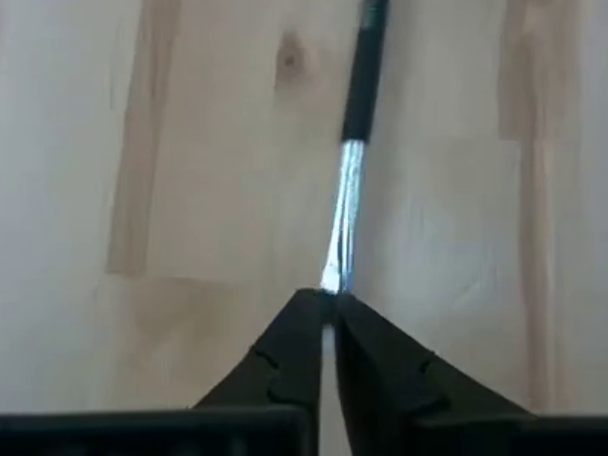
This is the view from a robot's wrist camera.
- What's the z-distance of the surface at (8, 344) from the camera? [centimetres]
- 13 centimetres
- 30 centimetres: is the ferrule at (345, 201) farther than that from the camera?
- No
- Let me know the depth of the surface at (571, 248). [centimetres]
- 13 centimetres
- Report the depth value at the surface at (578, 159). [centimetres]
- 14 centimetres
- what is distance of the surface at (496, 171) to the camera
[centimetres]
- 14 centimetres
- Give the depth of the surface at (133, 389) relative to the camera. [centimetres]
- 13 centimetres
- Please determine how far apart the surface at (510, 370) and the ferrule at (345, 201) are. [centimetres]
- 6 centimetres
